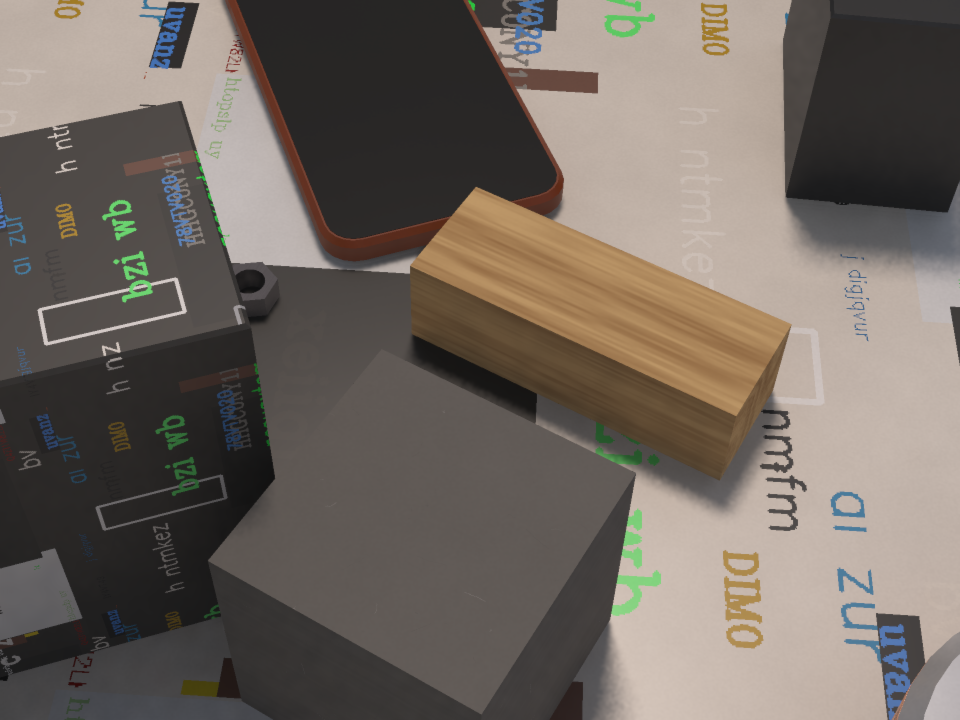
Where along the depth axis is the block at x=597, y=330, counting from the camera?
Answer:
around 13.9 inches
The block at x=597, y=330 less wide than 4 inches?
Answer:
yes
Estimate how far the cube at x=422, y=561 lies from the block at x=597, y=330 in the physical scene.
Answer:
around 3.8 inches
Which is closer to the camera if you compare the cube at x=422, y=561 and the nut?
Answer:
the cube
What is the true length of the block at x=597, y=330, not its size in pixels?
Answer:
around 3.6 inches
